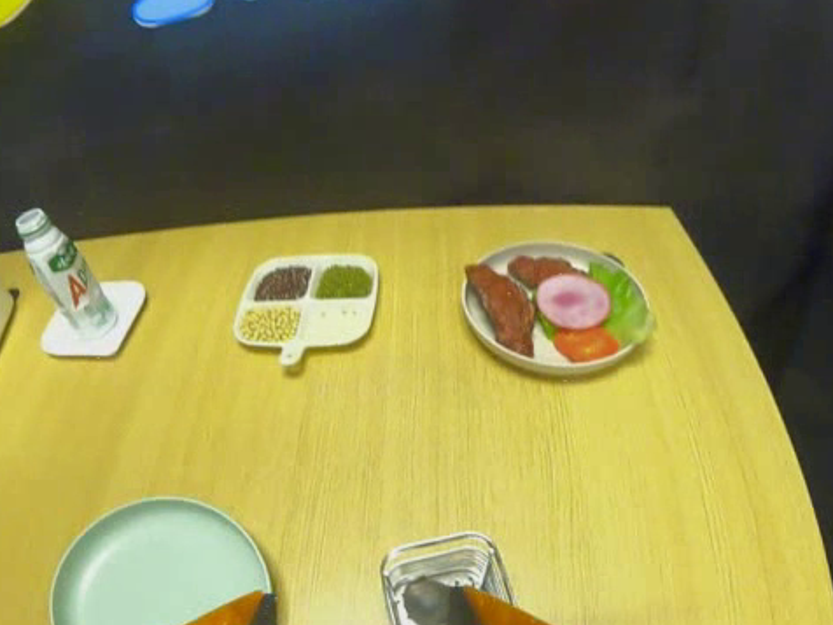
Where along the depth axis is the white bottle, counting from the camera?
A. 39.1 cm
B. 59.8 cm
B
